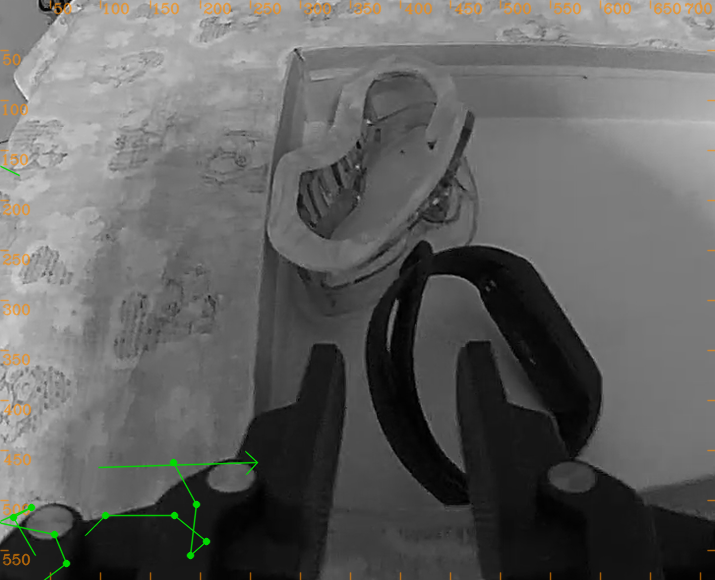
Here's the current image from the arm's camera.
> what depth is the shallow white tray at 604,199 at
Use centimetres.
Approx. 19.3 centimeters.
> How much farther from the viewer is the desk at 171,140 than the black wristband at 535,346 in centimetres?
Approx. 7.0 centimeters.
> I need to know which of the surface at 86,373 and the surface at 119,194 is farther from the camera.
The surface at 119,194.
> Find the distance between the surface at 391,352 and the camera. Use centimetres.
Approx. 13.4 centimeters.
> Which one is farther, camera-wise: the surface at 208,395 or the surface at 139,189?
The surface at 139,189.
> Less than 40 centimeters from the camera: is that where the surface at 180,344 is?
Yes.
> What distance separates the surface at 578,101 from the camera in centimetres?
Approx. 20.8 centimeters.
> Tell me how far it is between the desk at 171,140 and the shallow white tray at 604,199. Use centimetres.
Approx. 16.0 centimeters.
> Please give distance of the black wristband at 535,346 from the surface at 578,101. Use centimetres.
Approx. 11.1 centimeters.
